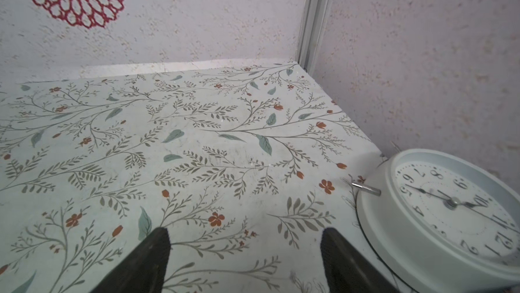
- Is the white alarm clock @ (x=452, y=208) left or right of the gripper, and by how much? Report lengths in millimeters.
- Best guess: 169 mm to the right.
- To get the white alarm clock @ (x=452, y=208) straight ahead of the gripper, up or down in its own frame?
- Move down.
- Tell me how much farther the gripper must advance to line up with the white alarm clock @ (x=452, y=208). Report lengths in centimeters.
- About 5.5 cm.
